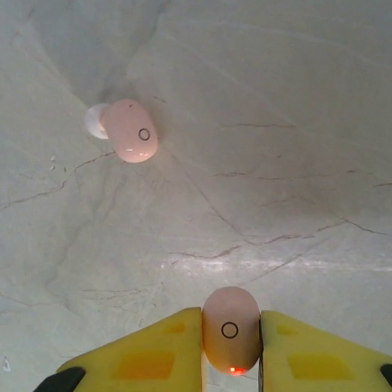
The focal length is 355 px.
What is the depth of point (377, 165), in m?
0.111
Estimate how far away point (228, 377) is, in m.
0.157
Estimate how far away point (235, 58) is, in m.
0.111
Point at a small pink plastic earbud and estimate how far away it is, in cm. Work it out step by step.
Position in the image: (230, 317)
Opposite edges: (232, 286), (232, 373)
Apparent span = 373 − 286 = 87 px
Real span ≈ 2.1 cm
Distance = focal length × real span / apparent span = 355 × 2.1 / 87 = 8.6 cm
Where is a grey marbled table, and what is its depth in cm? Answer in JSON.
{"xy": [347, 141], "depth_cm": 11.1}
